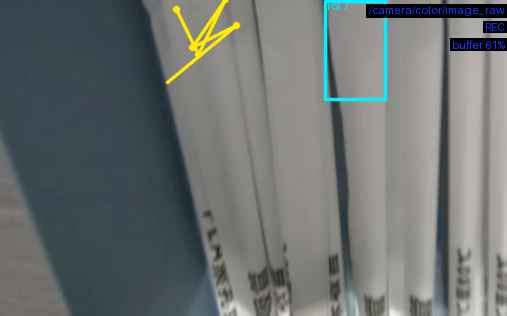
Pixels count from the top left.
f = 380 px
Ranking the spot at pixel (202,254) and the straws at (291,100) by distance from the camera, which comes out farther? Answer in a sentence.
Measured from the camera, the farther of the spot at pixel (202,254) and the straws at (291,100) is the spot at pixel (202,254).
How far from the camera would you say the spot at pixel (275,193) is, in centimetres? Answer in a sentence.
The distance between the lens and the spot at pixel (275,193) is 8.9cm.
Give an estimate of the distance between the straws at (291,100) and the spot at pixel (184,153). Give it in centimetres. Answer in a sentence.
The vector from the straws at (291,100) to the spot at pixel (184,153) has a length of 2.8cm.
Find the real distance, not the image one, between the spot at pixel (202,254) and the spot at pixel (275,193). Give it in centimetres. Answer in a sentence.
The vector from the spot at pixel (202,254) to the spot at pixel (275,193) has a length of 2.9cm.
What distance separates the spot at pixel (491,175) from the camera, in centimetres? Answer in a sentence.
The photo places the spot at pixel (491,175) at a depth of 7.7cm.
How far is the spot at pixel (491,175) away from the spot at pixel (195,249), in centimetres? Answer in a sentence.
The spot at pixel (195,249) lies at a distance from the spot at pixel (491,175) of about 7.3cm.
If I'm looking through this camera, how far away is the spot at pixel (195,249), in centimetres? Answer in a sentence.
Relative to the camera, the spot at pixel (195,249) sits at a depth of 10.3cm.
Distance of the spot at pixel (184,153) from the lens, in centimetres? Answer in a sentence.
In this image, the depth of the spot at pixel (184,153) is roughly 9.1cm.
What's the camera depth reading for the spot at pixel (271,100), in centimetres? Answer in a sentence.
The spot at pixel (271,100) appears at a camera distance of 8.1cm.
